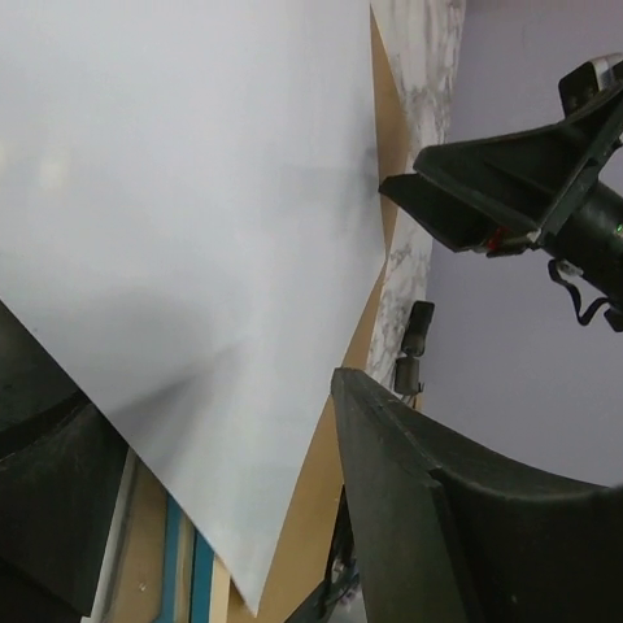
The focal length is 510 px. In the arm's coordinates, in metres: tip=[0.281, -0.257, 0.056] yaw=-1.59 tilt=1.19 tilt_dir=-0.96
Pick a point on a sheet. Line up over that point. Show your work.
Sheet: at (149, 169)
Where the gripper would land: (130, 359)
Gap right in the image ≈ 0.015 m
Gap up in the image ≈ 0.060 m
Image right, in the arm's axes = (cos(yaw), sin(yaw)) = (cos(-1.59), sin(-1.59)) = (-0.019, -1.000)
Image up, in the arm's axes = (-sin(yaw), cos(yaw)) = (1.000, -0.019)
Move = gap right · image right + gap up · image up = 0.015 · (-0.019, -1.000) + 0.060 · (1.000, -0.019) = (0.060, -0.016) m
Goal = tip + move = (0.281, -0.257) + (0.060, -0.016) = (0.341, -0.273) m
Length of the move = √(0.060² + (-0.016)²) = 0.062 m
Lined up before the move (within 0.02 m)? 0.062 ≥ 0.02, so no
